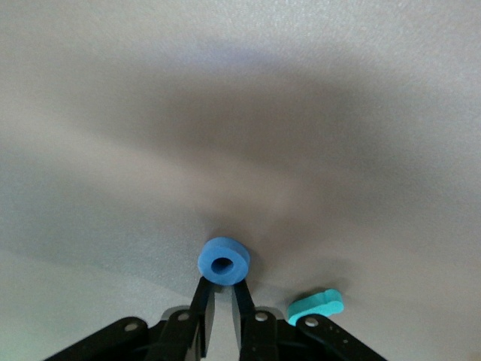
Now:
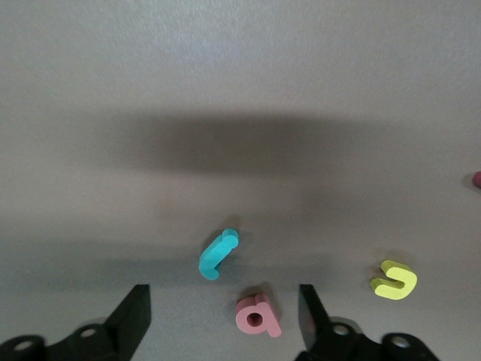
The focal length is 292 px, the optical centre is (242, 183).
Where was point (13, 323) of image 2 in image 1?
[74, 303]
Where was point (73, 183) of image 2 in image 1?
[188, 199]
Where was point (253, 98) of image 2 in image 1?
[433, 174]
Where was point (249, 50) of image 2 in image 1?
[459, 122]
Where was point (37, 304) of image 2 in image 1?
[102, 294]
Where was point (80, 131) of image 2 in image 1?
[221, 150]
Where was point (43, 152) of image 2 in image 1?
[170, 159]
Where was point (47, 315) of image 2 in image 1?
[109, 307]
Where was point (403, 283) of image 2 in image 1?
out of view
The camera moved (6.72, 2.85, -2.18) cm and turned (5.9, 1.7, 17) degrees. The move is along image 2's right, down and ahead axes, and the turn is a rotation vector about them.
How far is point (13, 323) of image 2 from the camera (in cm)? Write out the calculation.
Same point in image 1: (74, 303)
Lens distortion: small
Corrected for the turn = (74, 303) rotated by (-5.9, -1.7, -17) degrees = (103, 392)
Disparity in x = 103 − 13 = 90 px
Pixels from centre = 103 − 242 = -139 px
Depth = (focal length × move right − pixels from centre × move ahead) / disparity = (292 × 6.72 − (-139) × (-2.18)) / 90 = (1962.24 − 303.02) / 90 = 1659.22 / 90 = 18.4 cm
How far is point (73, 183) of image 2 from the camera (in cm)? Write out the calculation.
Same point in image 1: (188, 199)
Lens distortion: small
Corrected for the turn = (188, 199) rotated by (-5.9, -1.7, -17) degrees = (190, 246)
Disparity in x = 190 − 73 = 117 px
Pixels from centre = 190 − 242 = -52 px
Depth = (focal length × move right − pixels from centre × move ahead) / disparity = (292 × 6.72 − (-52) × (-2.18)) / 117 = (1962.24 − 113.36) / 117 = 1848.88 / 117 = 15.8 cm
